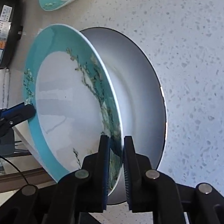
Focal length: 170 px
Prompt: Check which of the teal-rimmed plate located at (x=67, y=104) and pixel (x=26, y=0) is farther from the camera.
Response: Probably pixel (x=26, y=0).

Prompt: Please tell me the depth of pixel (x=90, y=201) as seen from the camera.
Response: The depth is 7.2 cm.

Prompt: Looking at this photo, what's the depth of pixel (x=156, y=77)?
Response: The camera is 13.7 cm from pixel (x=156, y=77).

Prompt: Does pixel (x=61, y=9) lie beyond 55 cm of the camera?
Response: no

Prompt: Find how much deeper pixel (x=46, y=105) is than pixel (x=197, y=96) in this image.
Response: I'd say 10.5 cm.

